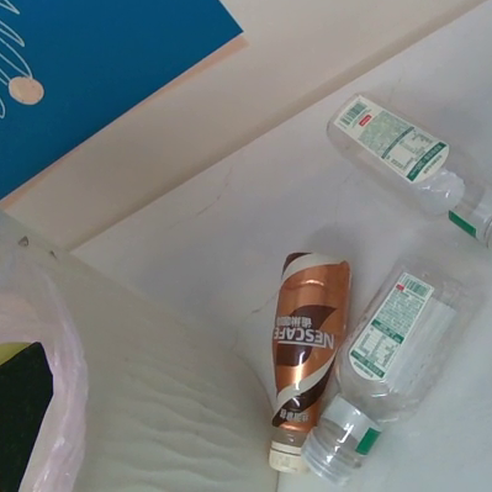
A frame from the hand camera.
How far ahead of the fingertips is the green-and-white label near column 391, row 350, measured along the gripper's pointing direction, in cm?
17.5cm.
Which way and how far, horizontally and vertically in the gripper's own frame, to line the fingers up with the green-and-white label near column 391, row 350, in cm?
7.3cm to the right, 16.6cm down.
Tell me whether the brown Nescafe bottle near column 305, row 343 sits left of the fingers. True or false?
False.
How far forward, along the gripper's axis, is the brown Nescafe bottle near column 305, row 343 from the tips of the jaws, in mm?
211mm.
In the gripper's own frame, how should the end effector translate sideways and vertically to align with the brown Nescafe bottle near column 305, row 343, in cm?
1.7cm to the right, 19.5cm down.
